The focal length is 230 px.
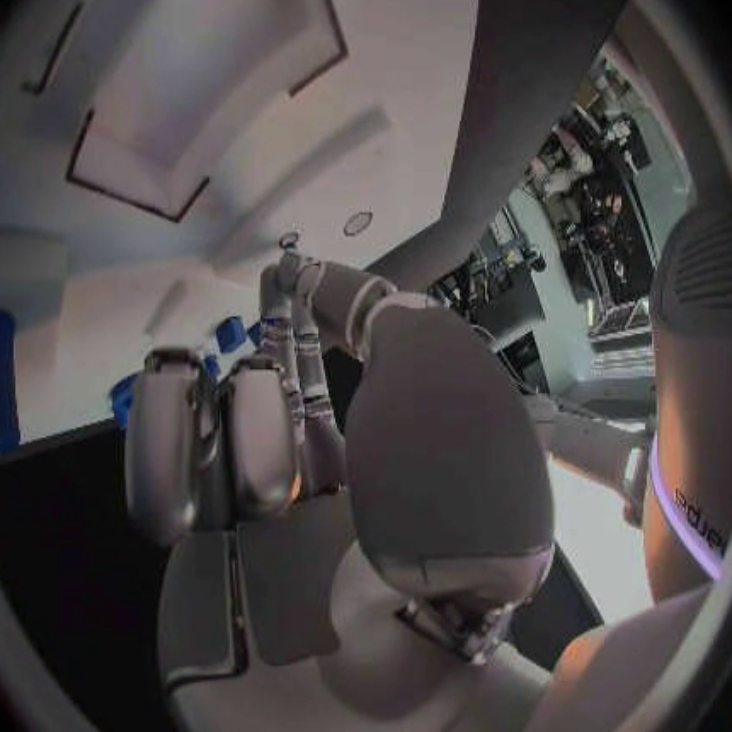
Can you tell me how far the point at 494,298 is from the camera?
1.338 metres

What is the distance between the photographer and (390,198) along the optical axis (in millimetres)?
144

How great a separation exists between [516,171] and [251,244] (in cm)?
28.6

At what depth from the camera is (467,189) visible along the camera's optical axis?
19.6cm

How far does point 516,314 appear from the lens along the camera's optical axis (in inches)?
50.17

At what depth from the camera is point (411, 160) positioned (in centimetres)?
11.8

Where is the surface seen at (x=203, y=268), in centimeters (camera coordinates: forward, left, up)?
(10.2, 8.9, 4.3)

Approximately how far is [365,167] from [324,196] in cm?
2.6

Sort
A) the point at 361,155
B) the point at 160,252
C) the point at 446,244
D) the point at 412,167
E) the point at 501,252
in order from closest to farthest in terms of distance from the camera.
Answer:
the point at 160,252
the point at 361,155
the point at 412,167
the point at 446,244
the point at 501,252

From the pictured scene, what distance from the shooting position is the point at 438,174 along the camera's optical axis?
14.5 centimetres

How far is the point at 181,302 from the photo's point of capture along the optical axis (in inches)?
4.33

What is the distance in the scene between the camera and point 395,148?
0.338 ft

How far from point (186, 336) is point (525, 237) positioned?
1.628 m

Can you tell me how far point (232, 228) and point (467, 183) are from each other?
8.21 inches

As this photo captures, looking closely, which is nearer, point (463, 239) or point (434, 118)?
point (434, 118)

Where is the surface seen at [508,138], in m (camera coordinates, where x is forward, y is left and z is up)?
(0.136, -0.124, 0.153)

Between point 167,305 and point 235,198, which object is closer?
point 235,198

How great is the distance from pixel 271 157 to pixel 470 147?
0.488 feet

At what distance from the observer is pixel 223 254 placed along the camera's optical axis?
0.104 m

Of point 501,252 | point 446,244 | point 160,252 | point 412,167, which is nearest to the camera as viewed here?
point 160,252

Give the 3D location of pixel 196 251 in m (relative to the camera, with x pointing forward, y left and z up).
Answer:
(0.089, 0.084, 0.046)

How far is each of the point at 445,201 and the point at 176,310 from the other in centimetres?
24.2

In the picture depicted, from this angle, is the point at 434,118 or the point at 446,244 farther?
the point at 446,244
